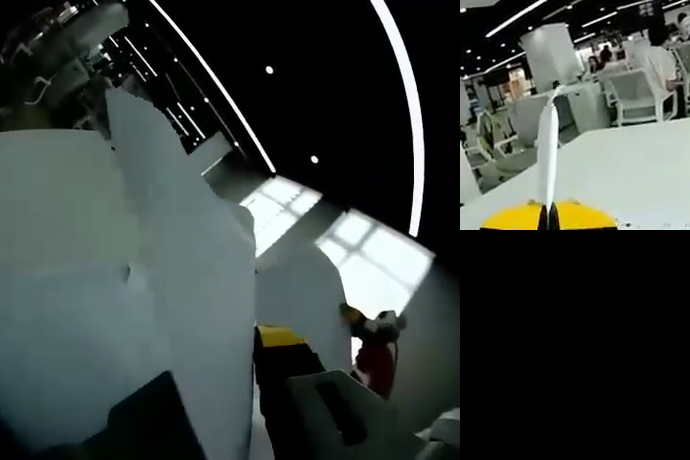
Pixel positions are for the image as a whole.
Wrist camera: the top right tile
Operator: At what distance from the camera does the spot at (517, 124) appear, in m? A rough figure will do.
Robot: 2.65 m
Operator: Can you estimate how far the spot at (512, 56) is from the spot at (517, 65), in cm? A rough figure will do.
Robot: 22 cm
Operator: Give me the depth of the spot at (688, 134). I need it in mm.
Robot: 745 mm
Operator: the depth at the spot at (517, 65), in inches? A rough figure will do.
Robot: 210 in
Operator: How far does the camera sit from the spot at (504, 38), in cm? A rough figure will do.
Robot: 519 cm
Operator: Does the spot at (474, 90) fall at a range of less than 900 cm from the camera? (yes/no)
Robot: yes
